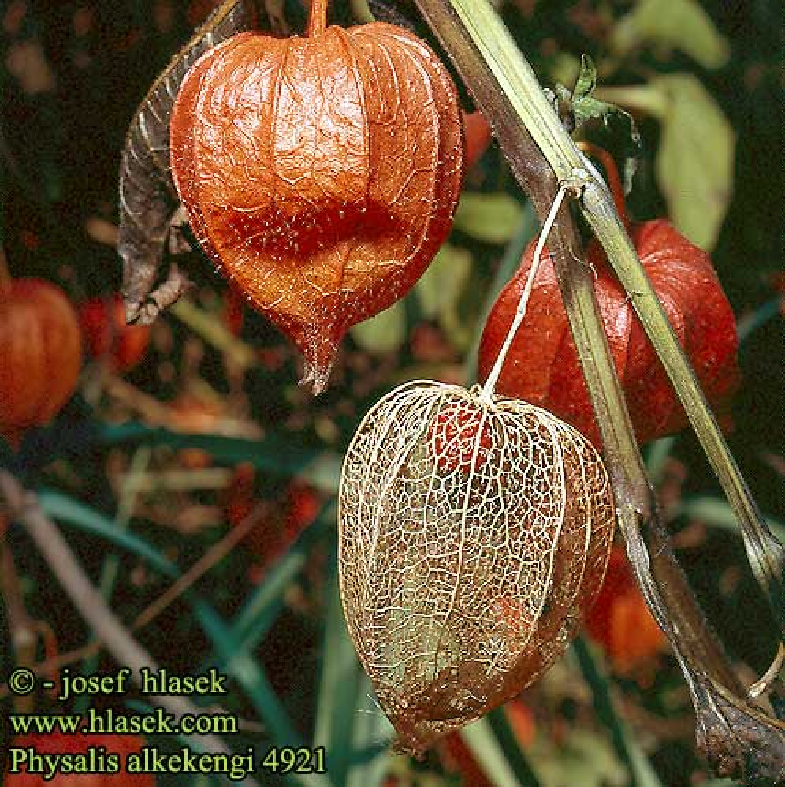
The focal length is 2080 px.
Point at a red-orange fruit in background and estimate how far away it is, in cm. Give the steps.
Position in the image: (628, 339)
Edges: (479, 358), (732, 320)
Size in pixels = √((732 - 479)² + (358 - 320)²) = 256 px
True size ≈ 4.1 cm
Depth = focal length · true size / size in pixels = 2080 · 4.1 / 256 = 33.3 cm
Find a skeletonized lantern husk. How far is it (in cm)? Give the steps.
Position in the image: (465, 551)
Edges: (427, 746), (494, 399)
Size in pixels = √((494 - 427)² + (746 - 399)²) = 353 px
True size ≈ 5.3 cm
Depth = focal length · true size / size in pixels = 2080 · 5.3 / 353 = 31.2 cm
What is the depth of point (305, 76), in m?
0.302
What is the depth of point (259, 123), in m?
0.302
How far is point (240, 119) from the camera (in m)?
0.305
